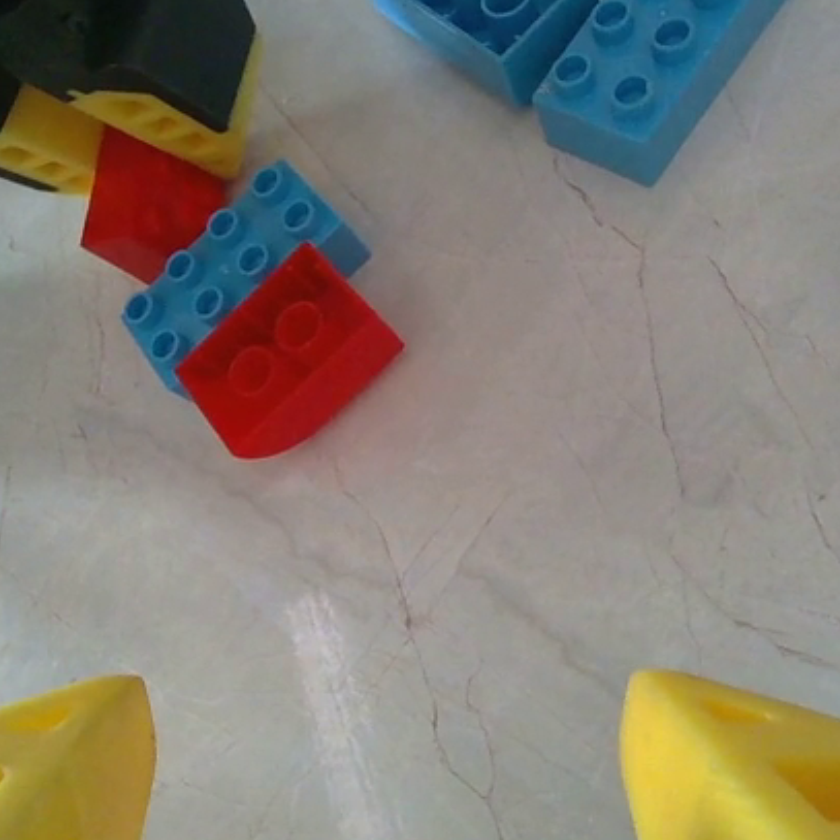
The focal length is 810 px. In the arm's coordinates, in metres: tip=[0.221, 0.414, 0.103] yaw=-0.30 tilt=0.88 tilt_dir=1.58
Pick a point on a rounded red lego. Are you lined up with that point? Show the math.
Rounded red lego: pixel (289, 351)
Where the gripper would land, going straight down: (531, 716)
Gap right in the picture ≈ -0.048 m
Gap up in the picture ≈ 0.084 m
Picture right, in the arm's axes = (cos(yaw), sin(yaw)) = (cos(-0.30), sin(-0.30)) = (0.955, -0.296)
Picture up, in the arm's axes = (-sin(yaw), cos(yaw)) = (0.296, 0.955)
Move = gap right * picture right + gap up * picture up = -0.048 * (0.955, -0.296) + 0.084 * (0.296, 0.955) = (-0.021, 0.094) m
Target = tip + move = (0.221, 0.414) + (-0.021, 0.094) = (0.200, 0.508) m
Distance to move = sqrt((-0.021)^2 + 0.094^2) = 0.096 m
Lined up (within 0.02 m)? 0.096 >= 0.02, so no
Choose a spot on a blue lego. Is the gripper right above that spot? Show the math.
Blue lego: pixel (244, 269)
Where the gripper would land, going straight down: (531, 716)
Gap right in the picture ≈ -0.061 m
Gap up in the picture ≈ 0.108 m
Picture right, in the arm's axes = (cos(yaw), sin(yaw)) = (cos(-0.30), sin(-0.30)) = (0.955, -0.296)
Picture up, in the arm's axes = (-sin(yaw), cos(yaw)) = (0.296, 0.955)
Move = gap right * picture right + gap up * picture up = -0.061 * (0.955, -0.296) + 0.108 * (0.296, 0.955) = (-0.026, 0.121) m
Target = tip + move = (0.221, 0.414) + (-0.026, 0.121) = (0.195, 0.535) m
Distance to move = sqrt((-0.026)^2 + 0.121^2) = 0.124 m
Lined up (within 0.02 m)? 0.124 >= 0.02, so no
